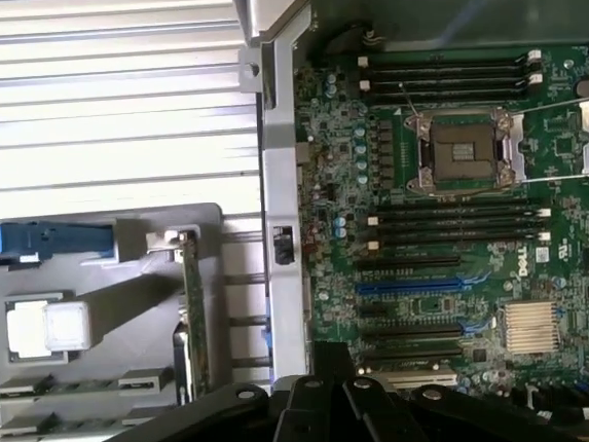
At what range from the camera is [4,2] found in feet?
1.271

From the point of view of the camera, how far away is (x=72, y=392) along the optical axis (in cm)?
35.6

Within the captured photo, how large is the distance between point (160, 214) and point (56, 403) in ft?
0.656

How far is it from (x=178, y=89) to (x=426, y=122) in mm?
229

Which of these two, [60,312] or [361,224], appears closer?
[60,312]

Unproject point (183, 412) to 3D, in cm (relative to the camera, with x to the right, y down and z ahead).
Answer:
(-2.5, 4.4, 9.1)

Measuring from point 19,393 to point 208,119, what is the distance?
0.296 metres

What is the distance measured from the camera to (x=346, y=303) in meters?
0.357

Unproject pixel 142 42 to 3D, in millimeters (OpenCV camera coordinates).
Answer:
(-144, -169, 385)

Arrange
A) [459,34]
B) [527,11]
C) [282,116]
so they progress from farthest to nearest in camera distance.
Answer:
[459,34] > [527,11] > [282,116]

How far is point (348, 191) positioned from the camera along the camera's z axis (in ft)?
1.173

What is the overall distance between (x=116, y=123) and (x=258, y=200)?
0.154m

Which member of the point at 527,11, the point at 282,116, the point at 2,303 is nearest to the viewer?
the point at 282,116

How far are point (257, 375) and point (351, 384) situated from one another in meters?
0.292

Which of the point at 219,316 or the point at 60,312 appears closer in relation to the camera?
the point at 60,312

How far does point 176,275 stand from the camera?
1.218 feet

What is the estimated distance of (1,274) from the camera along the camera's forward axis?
0.372 metres

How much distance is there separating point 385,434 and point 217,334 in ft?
1.025

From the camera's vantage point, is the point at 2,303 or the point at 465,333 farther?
the point at 2,303

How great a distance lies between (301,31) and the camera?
226 mm

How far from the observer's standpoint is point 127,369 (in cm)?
36.9

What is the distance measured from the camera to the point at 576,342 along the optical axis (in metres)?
0.353

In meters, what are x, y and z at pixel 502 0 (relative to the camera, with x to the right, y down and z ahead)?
(0.146, -0.155, 0.285)
